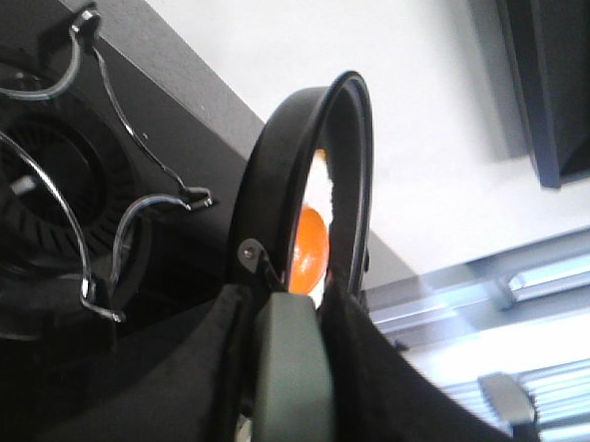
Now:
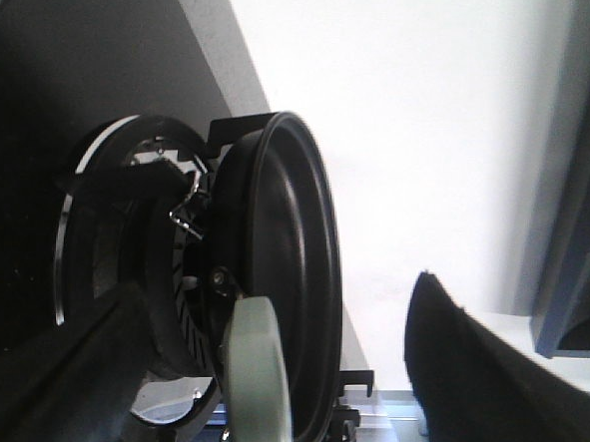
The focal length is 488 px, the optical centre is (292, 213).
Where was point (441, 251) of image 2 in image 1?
[408, 116]
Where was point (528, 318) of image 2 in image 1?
[528, 156]
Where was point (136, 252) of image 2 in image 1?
out of view
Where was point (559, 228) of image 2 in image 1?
[510, 48]
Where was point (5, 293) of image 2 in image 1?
out of view
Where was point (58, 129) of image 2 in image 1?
out of view
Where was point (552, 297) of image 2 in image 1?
[532, 125]
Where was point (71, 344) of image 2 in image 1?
on the gripper
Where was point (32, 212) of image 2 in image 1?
out of view
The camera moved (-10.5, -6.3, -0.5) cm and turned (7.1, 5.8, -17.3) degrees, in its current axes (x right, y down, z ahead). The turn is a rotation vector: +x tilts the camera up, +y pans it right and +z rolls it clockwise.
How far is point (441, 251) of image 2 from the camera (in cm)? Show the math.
In image 1: (408, 116)
Lens distortion: small
Without the rotation = (408, 116) rotated by (-7.1, -5.8, 17.3) degrees = (370, 208)
Disparity in x = 370 − 441 = -71 px
Pixels from centre = 370 − 292 = 78 px
Depth = (focal length × move right − pixels from centre × move ahead) ÷ disparity = (488 × (-10.5) − 78 × (-0.5)) ÷ (-71) = (-5124 − (-39)) ÷ (-71) = -5085 ÷ (-71) = 71.6 cm
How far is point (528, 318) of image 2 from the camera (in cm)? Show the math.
In image 1: (528, 156)
Lens distortion: small
Without the rotation = (528, 156) rotated by (-7.1, -5.8, 17.3) degrees = (468, 279)
Disparity in x = 468 − 528 = -60 px
Pixels from centre = 468 − 292 = 176 px
Depth = (focal length × move right − pixels from centre × move ahead) ÷ disparity = (488 × (-10.5) − 176 × (-0.5)) ÷ (-60) = (-5124 − (-88)) ÷ (-60) = -5036 ÷ (-60) = 83.9 cm
